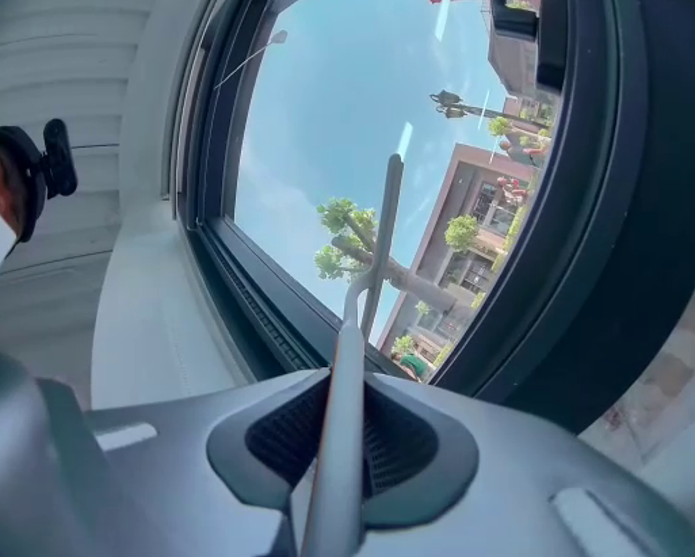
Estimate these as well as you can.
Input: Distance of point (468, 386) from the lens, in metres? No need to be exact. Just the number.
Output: 0.12
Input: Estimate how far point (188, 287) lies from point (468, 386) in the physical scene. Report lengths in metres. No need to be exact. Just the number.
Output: 0.52
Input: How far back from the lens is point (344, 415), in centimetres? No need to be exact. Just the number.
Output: 8
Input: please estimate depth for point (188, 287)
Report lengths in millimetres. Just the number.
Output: 396
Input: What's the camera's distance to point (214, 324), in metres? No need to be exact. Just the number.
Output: 0.34
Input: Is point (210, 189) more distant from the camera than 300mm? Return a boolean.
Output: True
